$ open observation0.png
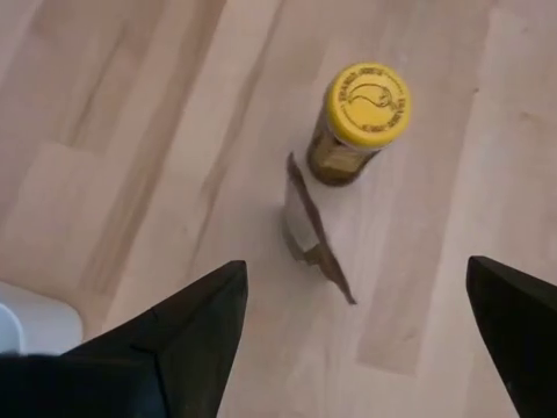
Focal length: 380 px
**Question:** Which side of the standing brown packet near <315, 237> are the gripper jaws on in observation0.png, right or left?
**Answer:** right

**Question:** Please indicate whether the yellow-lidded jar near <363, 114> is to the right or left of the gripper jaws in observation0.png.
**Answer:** right

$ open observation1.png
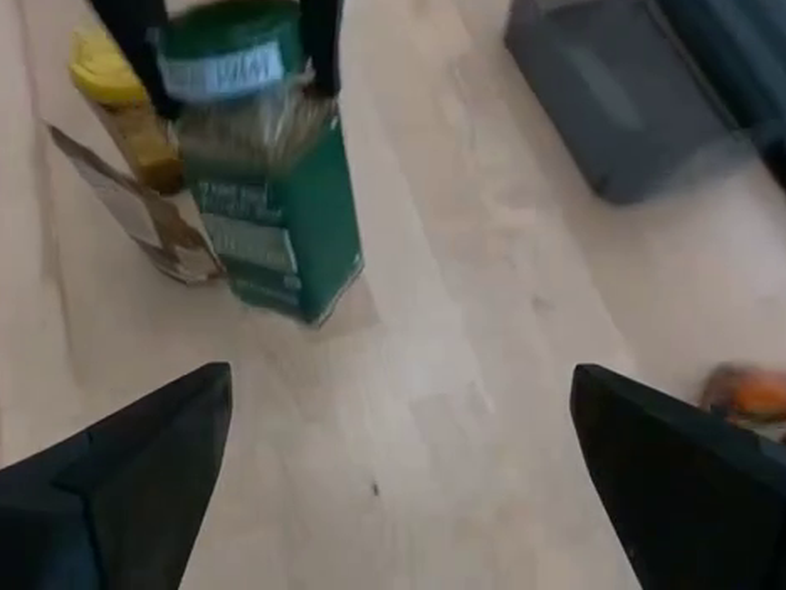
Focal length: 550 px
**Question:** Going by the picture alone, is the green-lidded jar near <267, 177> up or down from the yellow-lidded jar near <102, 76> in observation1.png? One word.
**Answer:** down

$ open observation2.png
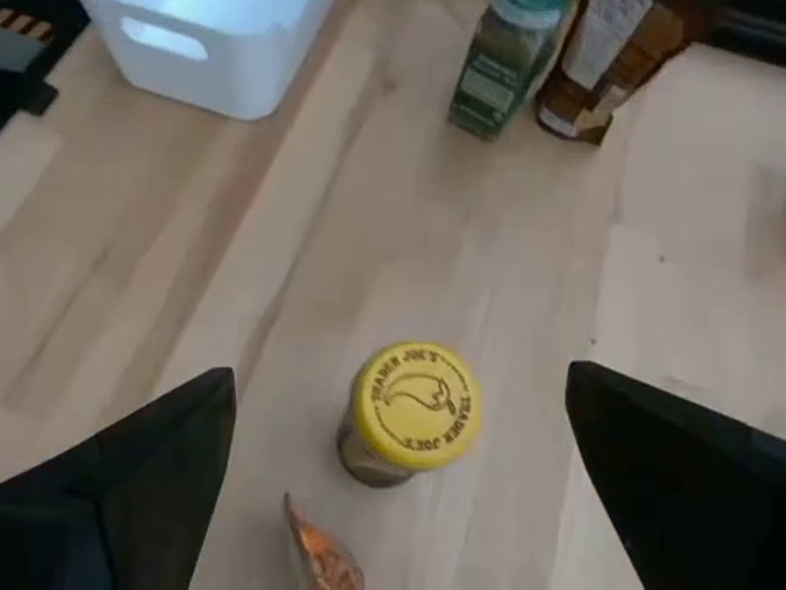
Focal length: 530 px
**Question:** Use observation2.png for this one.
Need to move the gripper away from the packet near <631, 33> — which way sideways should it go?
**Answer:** left

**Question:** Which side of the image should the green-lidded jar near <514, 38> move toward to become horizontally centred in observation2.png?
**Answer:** left

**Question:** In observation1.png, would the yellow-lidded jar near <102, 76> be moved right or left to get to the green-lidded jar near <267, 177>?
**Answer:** right

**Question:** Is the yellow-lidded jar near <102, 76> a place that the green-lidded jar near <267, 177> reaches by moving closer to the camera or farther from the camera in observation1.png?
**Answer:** farther

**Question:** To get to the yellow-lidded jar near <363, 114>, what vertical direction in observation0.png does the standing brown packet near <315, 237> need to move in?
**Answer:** up

